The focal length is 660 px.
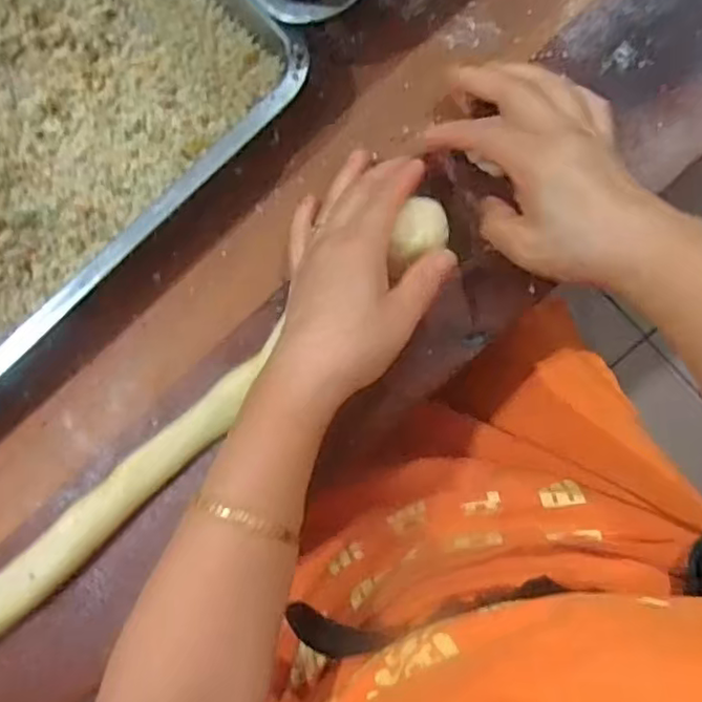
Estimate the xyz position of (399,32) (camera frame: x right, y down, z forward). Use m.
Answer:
(0.029, -0.209, 0.465)

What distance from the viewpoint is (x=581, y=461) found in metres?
0.48

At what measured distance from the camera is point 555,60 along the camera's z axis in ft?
1.48

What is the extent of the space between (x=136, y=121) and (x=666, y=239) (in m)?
0.33

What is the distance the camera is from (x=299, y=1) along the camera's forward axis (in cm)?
41.0

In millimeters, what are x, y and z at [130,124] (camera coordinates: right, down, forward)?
(-146, -145, 435)

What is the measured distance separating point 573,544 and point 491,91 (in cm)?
27.5

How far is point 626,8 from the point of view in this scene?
0.46m

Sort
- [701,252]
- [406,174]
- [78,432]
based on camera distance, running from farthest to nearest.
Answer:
[78,432], [406,174], [701,252]

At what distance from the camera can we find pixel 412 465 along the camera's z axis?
1.671ft

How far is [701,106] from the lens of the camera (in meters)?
0.45

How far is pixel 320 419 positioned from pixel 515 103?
0.701ft

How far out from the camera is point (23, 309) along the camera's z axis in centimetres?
44.0

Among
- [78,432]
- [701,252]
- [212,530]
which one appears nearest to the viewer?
[212,530]

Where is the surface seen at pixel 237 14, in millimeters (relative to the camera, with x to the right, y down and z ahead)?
(-78, -219, 454)

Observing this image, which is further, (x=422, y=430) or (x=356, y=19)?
(x=422, y=430)

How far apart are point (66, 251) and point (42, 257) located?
1.8cm

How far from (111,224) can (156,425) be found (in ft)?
0.45

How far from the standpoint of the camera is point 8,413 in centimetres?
44.7

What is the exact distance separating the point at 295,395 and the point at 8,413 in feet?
0.79

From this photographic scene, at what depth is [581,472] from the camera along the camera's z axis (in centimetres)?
47.3

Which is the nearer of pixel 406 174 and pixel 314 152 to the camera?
pixel 406 174

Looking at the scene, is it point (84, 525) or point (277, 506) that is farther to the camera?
point (84, 525)
